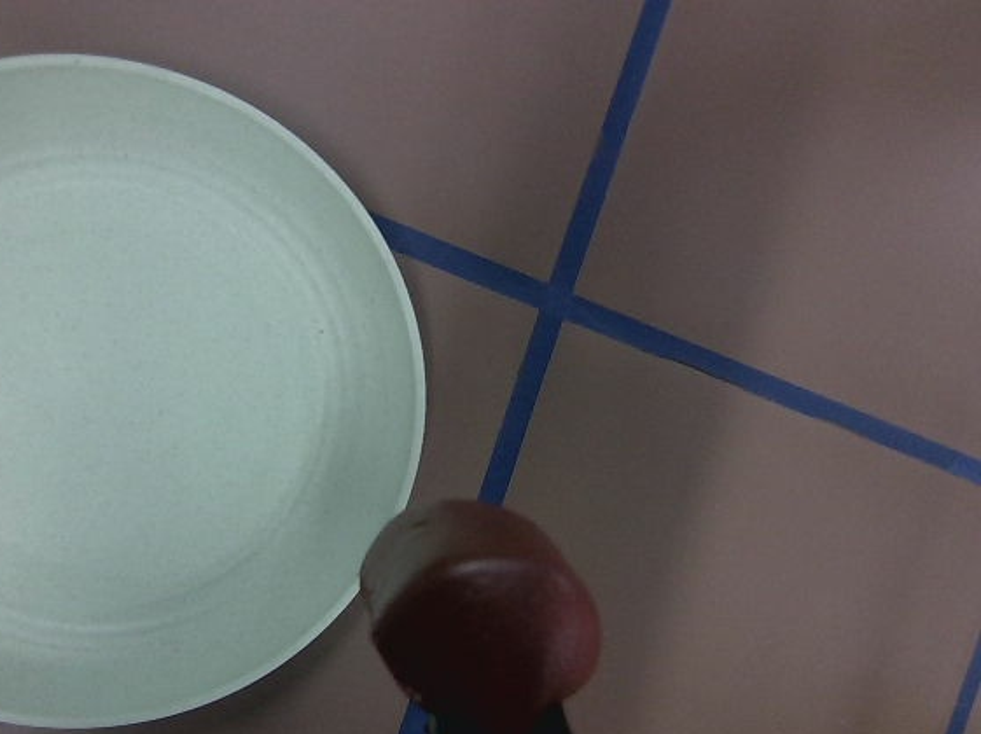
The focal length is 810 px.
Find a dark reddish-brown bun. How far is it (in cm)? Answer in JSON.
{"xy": [478, 623], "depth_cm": 13.8}
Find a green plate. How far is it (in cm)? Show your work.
Position in the image: (107, 383)
Edges: (144, 65), (144, 720)
Span in the image = 720 − 65 = 655 px
Actual span ≈ 19.8 cm
Depth = focal length × actual span / span in the image = 810 × 19.8 / 655 = 24.5 cm
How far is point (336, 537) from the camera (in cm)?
27.2
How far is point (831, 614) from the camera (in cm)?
33.6
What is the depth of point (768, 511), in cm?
32.5
